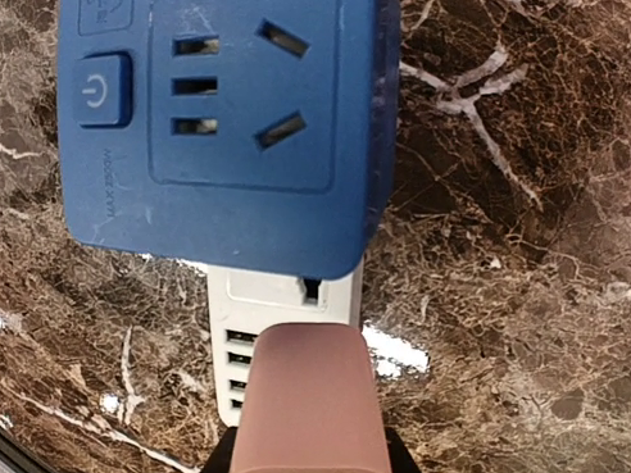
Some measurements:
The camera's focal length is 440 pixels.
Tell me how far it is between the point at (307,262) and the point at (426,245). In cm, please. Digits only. 9.8
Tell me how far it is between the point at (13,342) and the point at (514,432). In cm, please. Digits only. 28.9
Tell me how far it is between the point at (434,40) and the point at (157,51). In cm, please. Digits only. 10.3
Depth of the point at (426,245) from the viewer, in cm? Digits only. 15.6
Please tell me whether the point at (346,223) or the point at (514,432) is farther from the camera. point at (514,432)
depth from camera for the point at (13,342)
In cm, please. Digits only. 23.0
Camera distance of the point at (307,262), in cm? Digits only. 6.8
